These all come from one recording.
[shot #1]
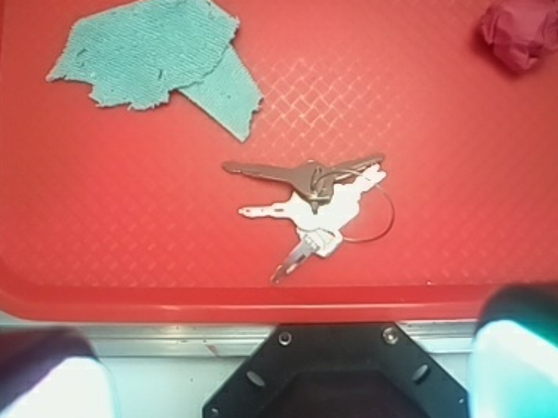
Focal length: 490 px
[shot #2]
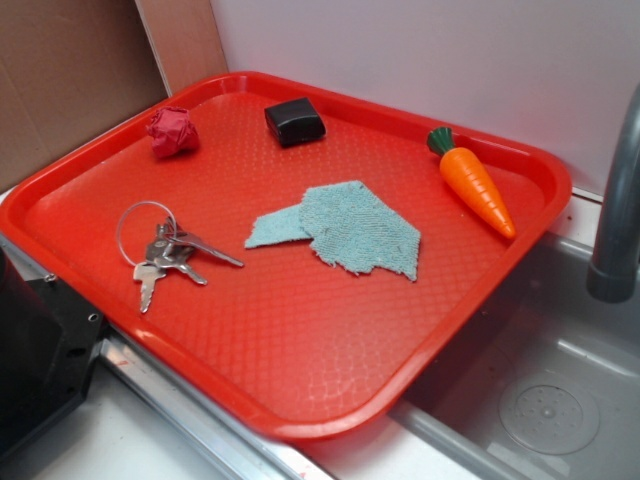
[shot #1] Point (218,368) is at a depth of 292 mm.
